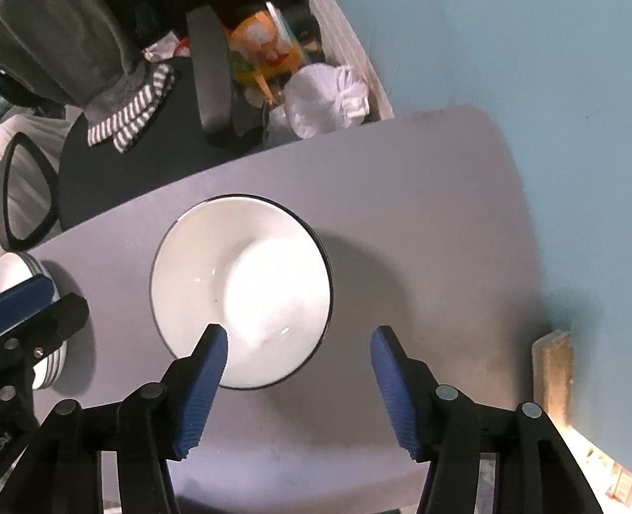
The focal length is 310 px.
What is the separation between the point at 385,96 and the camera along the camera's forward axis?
50.5 cm

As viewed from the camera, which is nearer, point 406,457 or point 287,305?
point 287,305

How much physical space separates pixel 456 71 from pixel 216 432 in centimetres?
42.2

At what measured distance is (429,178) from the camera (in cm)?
23.2

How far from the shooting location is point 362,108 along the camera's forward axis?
0.53 meters

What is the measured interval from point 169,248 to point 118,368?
183 millimetres

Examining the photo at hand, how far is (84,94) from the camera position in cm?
43.9

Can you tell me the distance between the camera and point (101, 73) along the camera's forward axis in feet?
1.36

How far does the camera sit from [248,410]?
235mm

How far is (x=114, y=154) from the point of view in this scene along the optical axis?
486 mm

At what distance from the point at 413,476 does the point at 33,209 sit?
1178mm

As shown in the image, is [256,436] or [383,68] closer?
[256,436]

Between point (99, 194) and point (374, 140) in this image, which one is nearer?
point (374, 140)

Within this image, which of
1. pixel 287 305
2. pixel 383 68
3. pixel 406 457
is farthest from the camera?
pixel 383 68

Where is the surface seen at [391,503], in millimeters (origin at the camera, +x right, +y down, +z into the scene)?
(78, 235, 219)

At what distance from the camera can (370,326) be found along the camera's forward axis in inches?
9.08

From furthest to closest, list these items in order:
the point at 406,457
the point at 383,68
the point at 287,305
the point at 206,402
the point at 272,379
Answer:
the point at 383,68, the point at 406,457, the point at 287,305, the point at 272,379, the point at 206,402

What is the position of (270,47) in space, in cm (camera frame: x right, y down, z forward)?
(-9.7, -48.8, 59.3)

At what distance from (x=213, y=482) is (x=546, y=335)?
339 mm

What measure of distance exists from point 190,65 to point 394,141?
1.502 feet

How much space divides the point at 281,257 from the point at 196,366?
0.11 metres

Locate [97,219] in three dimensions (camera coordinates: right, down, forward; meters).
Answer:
(-0.222, -0.038, 0.257)

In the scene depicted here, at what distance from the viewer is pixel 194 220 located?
163 mm
